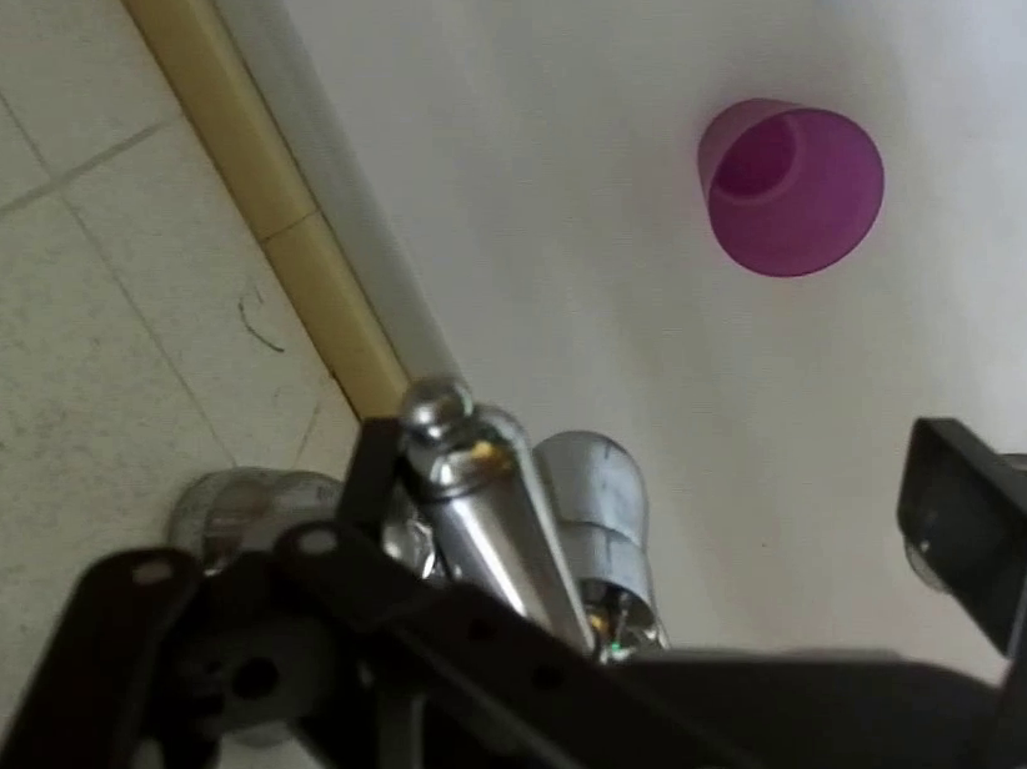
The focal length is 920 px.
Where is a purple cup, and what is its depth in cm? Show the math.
Pixel: (791, 164)
Edges: (702, 187), (882, 187)
Size in the image = 882 - 702 = 180 px
Actual size ≈ 8.0 cm
Depth = focal length × actual size / size in the image = 920 × 8.0 / 180 = 40.9 cm
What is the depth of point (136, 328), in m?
0.241
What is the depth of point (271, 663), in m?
0.114
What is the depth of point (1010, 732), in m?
0.074
